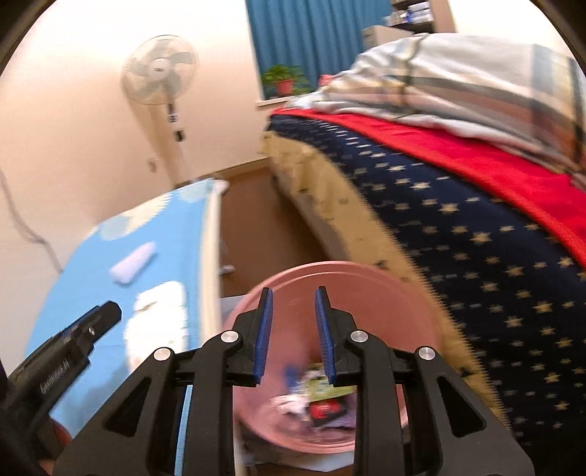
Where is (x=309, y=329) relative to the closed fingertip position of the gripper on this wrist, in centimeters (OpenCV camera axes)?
(2.7, 11.6, 23.6)

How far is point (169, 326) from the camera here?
0.214m

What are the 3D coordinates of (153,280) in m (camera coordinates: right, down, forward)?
(-0.211, 0.060, 0.290)

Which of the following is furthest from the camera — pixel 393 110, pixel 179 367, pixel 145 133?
pixel 145 133

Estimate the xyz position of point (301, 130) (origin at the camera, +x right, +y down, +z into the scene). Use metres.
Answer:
(0.021, -0.280, 0.525)

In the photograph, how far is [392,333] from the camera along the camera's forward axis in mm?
284

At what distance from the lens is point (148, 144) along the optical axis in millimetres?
1103

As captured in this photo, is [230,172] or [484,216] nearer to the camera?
[484,216]

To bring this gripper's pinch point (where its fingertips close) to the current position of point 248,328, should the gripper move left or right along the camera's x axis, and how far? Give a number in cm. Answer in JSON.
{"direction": "left", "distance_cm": 1.9}

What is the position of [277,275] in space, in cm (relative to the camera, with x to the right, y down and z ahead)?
(-2.1, 4.9, 31.2)

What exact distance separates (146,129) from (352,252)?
1.427m

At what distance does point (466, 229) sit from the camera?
0.146 m

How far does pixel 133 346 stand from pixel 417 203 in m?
0.347

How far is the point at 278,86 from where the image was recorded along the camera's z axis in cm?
149.9

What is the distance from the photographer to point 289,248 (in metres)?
0.883

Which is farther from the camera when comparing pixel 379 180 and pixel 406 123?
pixel 406 123

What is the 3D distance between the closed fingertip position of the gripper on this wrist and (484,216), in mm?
161

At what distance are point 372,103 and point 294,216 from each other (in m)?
0.719

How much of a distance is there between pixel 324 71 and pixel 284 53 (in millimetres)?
436

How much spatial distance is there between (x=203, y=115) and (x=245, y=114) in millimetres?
292

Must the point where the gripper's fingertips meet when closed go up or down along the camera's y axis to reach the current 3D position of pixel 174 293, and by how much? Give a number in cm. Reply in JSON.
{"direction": "down", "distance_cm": 3.1}

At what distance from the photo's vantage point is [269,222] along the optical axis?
1.054 m

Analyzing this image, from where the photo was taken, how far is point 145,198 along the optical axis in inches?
39.39

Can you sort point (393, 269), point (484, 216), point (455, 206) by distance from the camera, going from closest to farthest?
point (484, 216)
point (455, 206)
point (393, 269)

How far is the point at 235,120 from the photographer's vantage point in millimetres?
1369

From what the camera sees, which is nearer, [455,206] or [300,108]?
[455,206]

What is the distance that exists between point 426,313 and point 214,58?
5.519ft
